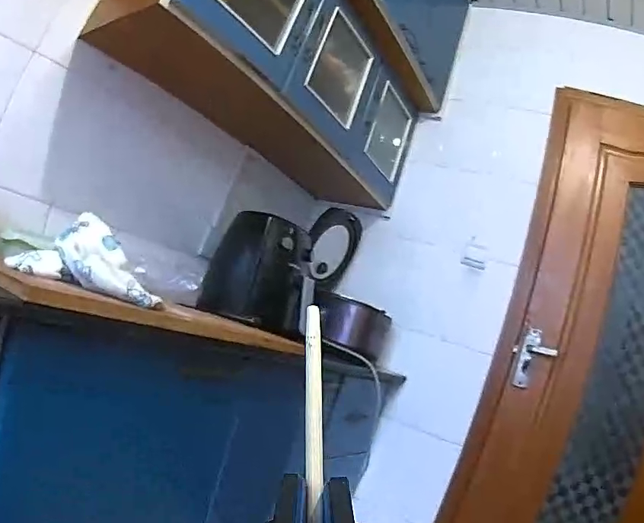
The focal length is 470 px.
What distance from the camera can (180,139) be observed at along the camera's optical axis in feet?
3.951

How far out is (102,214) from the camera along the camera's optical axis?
1.043 m

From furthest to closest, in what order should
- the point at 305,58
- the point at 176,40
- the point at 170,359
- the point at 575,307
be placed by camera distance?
the point at 575,307, the point at 305,58, the point at 176,40, the point at 170,359

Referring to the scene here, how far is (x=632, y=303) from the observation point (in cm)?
119.1

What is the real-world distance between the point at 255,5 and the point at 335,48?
1.033 ft

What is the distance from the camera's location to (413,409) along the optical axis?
1423 mm

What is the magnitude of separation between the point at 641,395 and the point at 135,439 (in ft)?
4.324

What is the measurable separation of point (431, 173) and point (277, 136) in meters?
0.617

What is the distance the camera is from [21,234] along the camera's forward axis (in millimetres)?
787

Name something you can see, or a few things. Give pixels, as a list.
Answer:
- pale wooden chopstick (312, 395)

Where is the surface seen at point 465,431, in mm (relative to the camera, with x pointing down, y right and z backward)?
(507, 447, -1331)

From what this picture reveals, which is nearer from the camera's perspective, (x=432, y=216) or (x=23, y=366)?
(x=23, y=366)

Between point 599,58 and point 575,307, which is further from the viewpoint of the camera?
point 599,58

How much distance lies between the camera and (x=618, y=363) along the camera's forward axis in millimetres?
1162

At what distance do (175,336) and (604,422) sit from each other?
1.193 metres

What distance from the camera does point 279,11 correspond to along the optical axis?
97.9cm

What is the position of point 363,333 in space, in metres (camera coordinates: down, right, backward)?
(0.207, 0.121, -1.355)

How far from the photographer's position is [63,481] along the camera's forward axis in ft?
1.621
